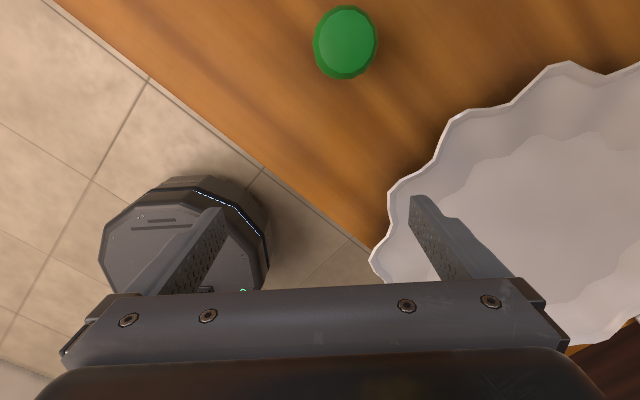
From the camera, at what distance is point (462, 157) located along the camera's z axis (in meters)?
0.194

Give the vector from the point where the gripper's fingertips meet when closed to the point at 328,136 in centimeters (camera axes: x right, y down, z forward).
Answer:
(0.8, -5.6, 3.5)

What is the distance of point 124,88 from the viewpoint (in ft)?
2.846

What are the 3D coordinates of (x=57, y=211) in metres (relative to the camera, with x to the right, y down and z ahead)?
(-1.028, 0.045, 1.054)

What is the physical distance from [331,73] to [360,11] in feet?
0.093

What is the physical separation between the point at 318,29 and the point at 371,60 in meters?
0.029

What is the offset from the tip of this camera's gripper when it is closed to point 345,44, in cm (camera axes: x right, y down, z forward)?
(1.4, -8.2, -3.9)

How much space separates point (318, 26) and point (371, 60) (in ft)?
0.097

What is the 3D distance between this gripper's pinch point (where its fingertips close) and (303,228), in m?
0.934

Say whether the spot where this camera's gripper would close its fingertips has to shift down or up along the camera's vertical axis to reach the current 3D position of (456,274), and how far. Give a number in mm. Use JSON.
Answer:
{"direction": "down", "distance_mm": 20}

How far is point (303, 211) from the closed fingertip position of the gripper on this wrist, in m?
0.896

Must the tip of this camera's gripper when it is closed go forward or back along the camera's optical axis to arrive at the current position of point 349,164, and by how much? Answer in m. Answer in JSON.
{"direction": "forward", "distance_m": 0.044}

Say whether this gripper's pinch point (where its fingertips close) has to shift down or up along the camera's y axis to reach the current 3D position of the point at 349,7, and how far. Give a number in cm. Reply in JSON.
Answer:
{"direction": "up", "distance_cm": 9.7}

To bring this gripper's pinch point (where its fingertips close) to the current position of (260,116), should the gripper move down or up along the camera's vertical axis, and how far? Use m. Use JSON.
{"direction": "up", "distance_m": 0.069}

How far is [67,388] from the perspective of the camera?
53mm

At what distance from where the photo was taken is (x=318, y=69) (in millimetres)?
180

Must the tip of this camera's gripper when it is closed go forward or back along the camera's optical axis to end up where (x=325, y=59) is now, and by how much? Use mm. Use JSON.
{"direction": "back", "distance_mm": 35}

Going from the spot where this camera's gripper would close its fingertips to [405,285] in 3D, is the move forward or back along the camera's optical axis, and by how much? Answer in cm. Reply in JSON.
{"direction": "back", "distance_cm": 9.0}

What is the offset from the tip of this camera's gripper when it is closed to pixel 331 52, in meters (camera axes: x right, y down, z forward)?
(0.007, -0.079, -0.037)

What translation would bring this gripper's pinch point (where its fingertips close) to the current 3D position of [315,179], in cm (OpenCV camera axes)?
(-0.2, -2.6, 4.9)
